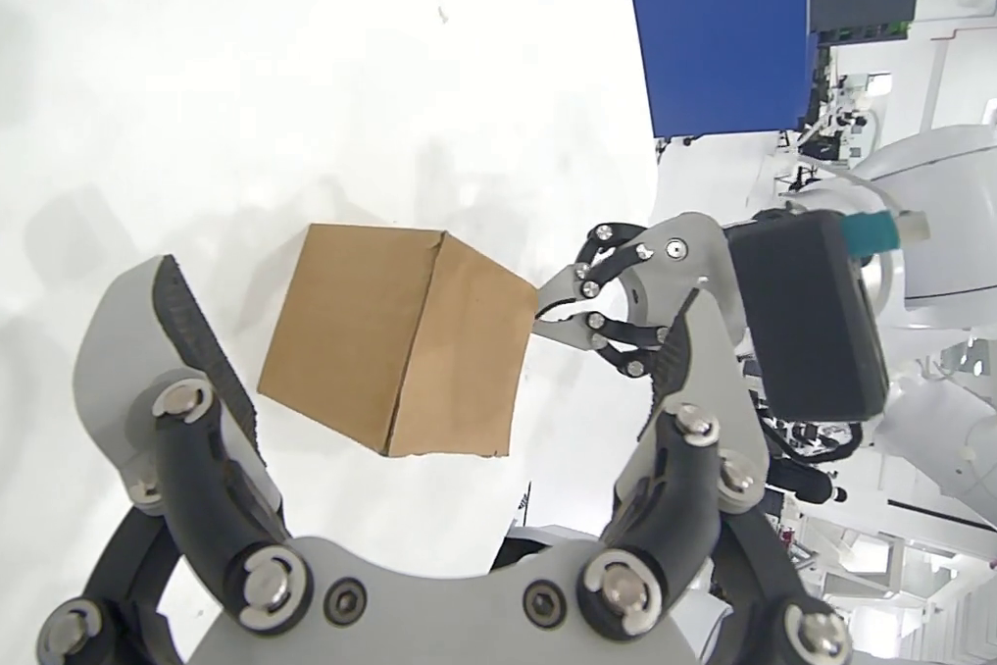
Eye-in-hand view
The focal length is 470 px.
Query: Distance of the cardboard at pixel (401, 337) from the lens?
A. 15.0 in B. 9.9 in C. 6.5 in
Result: C
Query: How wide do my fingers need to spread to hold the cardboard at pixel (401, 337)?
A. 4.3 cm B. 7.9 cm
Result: B
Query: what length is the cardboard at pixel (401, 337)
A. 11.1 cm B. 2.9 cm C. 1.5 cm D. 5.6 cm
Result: A
